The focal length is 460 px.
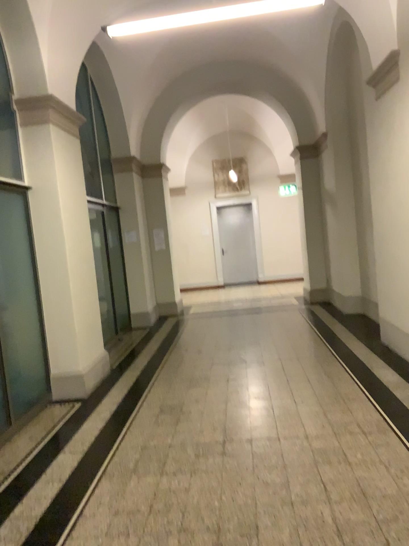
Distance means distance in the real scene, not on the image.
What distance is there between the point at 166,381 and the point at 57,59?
3.47 metres

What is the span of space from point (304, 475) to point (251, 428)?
746 millimetres

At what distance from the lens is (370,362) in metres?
4.45

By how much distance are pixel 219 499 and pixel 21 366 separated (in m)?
2.44

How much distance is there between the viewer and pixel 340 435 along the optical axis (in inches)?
128

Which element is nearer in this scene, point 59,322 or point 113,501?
point 113,501

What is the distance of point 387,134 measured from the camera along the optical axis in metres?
4.64

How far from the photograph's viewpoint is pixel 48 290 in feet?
15.1

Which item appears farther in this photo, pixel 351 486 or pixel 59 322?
pixel 59 322

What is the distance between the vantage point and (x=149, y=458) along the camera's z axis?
3.17 meters

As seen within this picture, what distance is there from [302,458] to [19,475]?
1900 mm

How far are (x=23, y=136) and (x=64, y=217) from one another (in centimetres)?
87

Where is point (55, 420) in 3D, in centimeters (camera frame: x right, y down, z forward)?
(-131, 136, 405)

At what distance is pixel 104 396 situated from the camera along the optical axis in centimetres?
457

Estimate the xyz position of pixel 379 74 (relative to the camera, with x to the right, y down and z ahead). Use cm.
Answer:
(185, -202, 480)

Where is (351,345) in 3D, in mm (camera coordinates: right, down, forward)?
(1607, 852, 4961)

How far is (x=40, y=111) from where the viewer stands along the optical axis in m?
4.47

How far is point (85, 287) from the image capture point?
194 inches

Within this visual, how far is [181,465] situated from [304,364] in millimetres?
2158

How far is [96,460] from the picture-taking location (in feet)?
10.7
